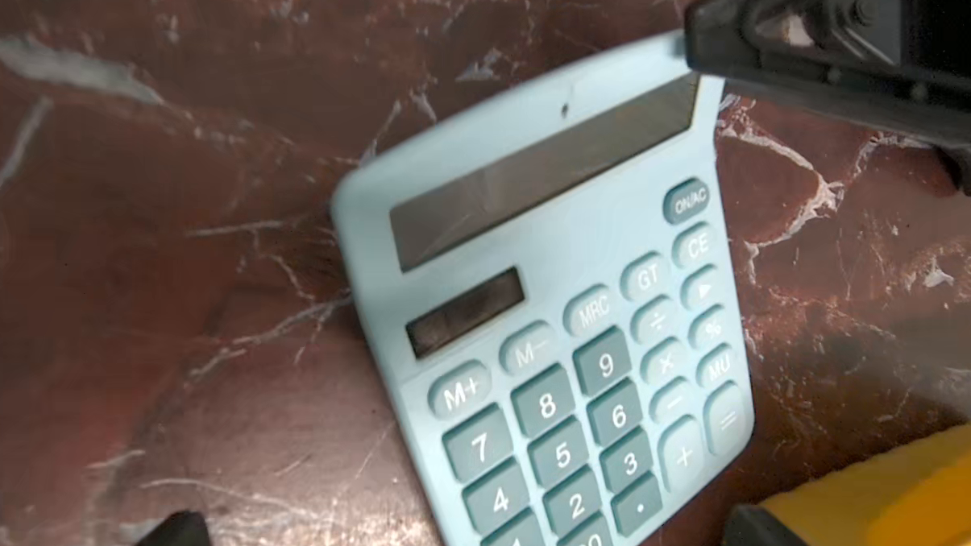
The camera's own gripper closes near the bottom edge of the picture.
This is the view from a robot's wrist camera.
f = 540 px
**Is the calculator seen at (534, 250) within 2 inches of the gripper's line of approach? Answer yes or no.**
Yes

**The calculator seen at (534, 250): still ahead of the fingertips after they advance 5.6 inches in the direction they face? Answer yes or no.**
No

